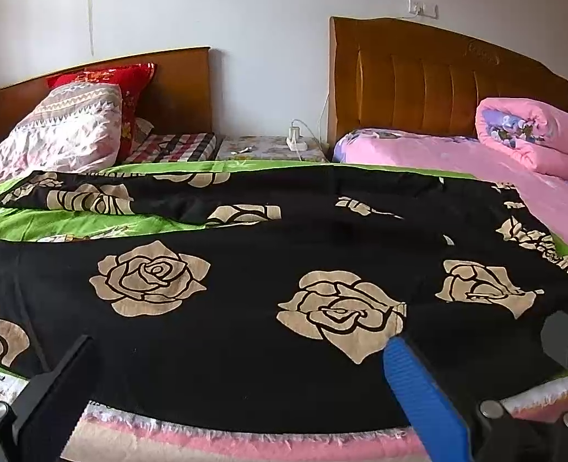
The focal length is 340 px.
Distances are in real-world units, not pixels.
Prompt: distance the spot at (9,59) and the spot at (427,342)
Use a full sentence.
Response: The segment joining the spot at (9,59) and the spot at (427,342) has a length of 2.274 m.

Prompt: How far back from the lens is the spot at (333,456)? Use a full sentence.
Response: The depth at the spot at (333,456) is 0.176 m.

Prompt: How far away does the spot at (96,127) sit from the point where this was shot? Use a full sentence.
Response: The z-distance from the camera to the spot at (96,127) is 1.122 m.

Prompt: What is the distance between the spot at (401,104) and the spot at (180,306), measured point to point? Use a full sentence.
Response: The vector from the spot at (401,104) to the spot at (180,306) has a length of 1.612 m.

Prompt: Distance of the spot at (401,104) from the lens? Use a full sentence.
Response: The distance between the lens and the spot at (401,104) is 1.557 m.

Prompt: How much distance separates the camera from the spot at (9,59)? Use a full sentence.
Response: In this image, the depth of the spot at (9,59) is roughly 1.306 m.

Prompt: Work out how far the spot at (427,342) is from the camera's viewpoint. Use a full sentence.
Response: The spot at (427,342) appears at a camera distance of 0.236 m.

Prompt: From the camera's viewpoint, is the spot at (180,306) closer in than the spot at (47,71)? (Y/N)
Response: Y

